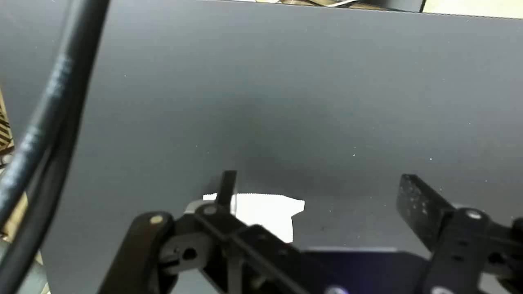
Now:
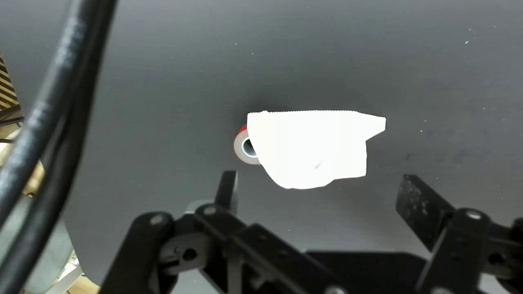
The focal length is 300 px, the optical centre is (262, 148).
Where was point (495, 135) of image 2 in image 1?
[380, 216]
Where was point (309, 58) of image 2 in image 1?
[248, 158]
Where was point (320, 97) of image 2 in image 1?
[257, 185]
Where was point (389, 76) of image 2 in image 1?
[304, 174]
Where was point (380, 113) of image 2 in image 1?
[300, 197]
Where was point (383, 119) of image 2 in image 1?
[302, 202]
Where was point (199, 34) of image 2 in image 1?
[169, 138]
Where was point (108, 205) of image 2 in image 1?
[85, 260]
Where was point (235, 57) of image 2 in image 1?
[195, 155]
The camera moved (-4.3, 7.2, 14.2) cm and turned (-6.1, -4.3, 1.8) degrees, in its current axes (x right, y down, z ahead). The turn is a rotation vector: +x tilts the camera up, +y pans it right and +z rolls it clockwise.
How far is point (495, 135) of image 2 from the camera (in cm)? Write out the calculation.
Match in image 1: (380, 216)
Lens distortion: small
Corrected for the turn = (380, 216) rotated by (6.1, 4.3, -1.8) degrees = (406, 181)
Parallax in x = 406 − 495 = -89 px
Pixels from centre = 406 − 262 = 144 px
Depth = (focal length × move right − pixels from centre × move ahead) / parallax = (300 × (-4.3) − 144 × 14.2) / (-89) = (-1290 − 2044.8) / (-89) = -3334.8 / (-89) = 37.5 cm
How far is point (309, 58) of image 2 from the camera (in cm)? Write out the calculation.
Match in image 1: (248, 158)
Lens distortion: small
Corrected for the turn = (248, 158) rotated by (6.1, 4.3, -1.8) degrees = (270, 126)
Parallax in y = 126 − 58 = 68 px
Pixels from centre = 126 − 148 = -22 px
Depth = (focal length × move down − pixels from centre × move ahead) / parallax = (300 × 7.2 − (-22) × 14.2) / 68 = (2160 − (-312.4)) / 68 = 2472.4 / 68 = 36.4 cm
